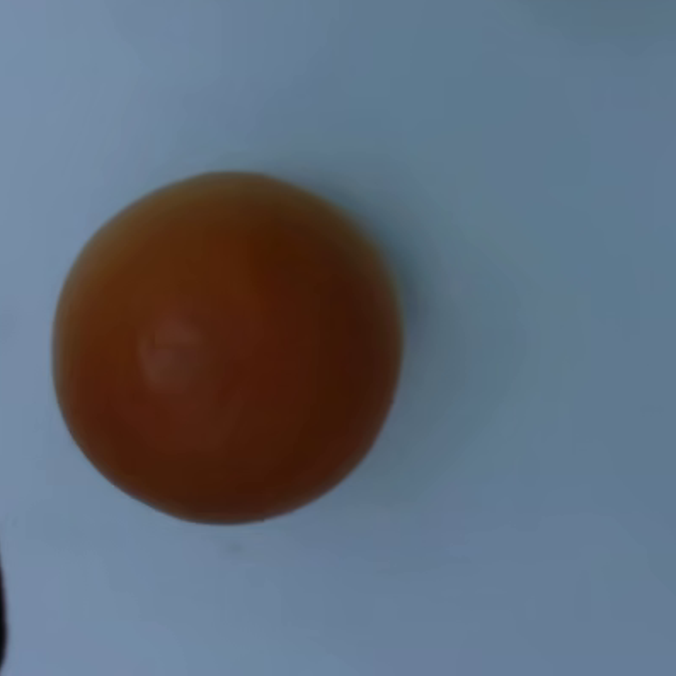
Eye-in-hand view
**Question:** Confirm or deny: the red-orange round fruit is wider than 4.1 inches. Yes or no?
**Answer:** No

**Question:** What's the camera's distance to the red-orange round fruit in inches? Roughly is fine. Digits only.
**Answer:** 7

